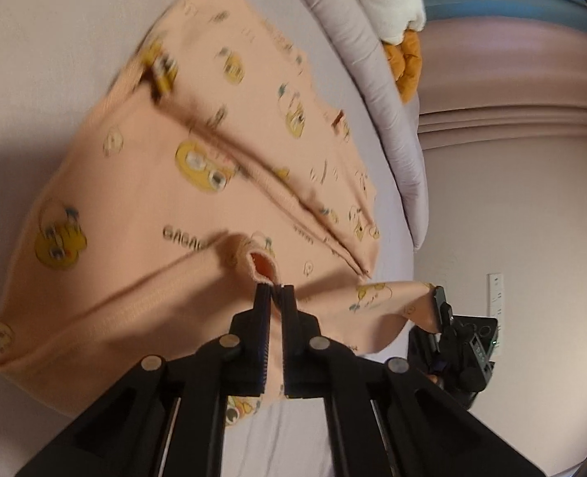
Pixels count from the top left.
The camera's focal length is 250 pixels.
Give me the range from the camera to the peach printed garment located at [136, 190]. Tell me briefly.
Looks like 3.7 inches.
Camera distance of the grey pillow located at [367, 66]? Tell me briefly.
Around 14.7 inches.
Distance of point [214, 313] from the lens? Tell me briefly.
It's roughly 5.0 inches from the lens.
So how far away from us is point [278, 232] in this picture? Tell me briefly.
About 7.3 inches from the camera.
